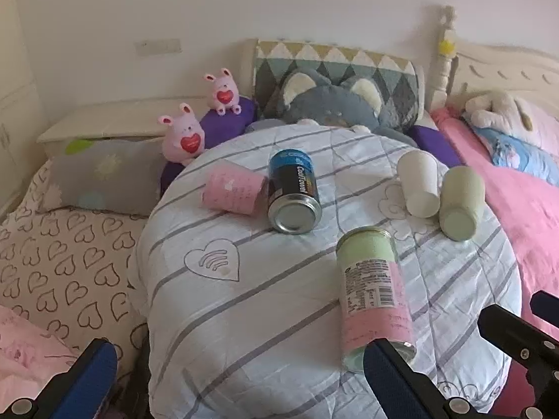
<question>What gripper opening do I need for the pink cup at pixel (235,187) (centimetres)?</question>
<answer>The pink cup at pixel (235,187) has a width of 6.7 centimetres.</answer>
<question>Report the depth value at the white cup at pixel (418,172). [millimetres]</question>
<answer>Along the camera's viewing axis, the white cup at pixel (418,172) is 375 millimetres out.</answer>
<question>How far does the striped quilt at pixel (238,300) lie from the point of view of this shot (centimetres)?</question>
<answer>The range from the camera to the striped quilt at pixel (238,300) is 31.4 centimetres.</answer>
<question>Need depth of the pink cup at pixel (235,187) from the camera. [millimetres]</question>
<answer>The pink cup at pixel (235,187) lies at roughly 371 millimetres from the camera.</answer>
